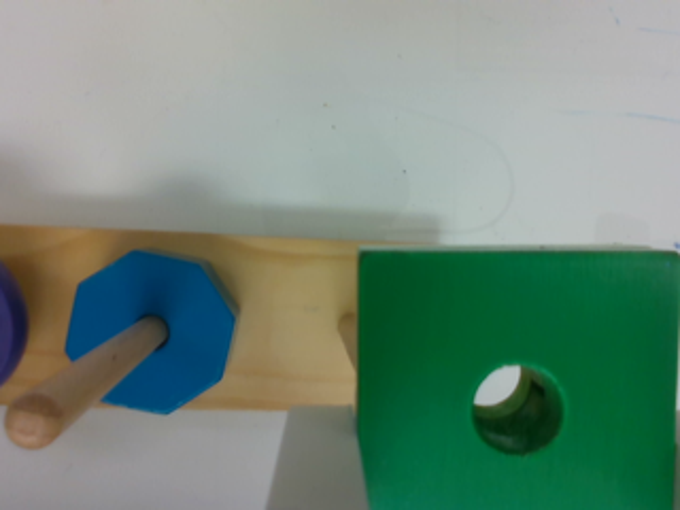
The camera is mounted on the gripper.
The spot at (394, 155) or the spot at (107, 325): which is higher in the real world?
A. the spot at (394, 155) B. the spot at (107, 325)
B. the spot at (107, 325)
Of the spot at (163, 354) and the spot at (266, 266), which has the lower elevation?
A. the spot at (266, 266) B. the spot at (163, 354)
A. the spot at (266, 266)
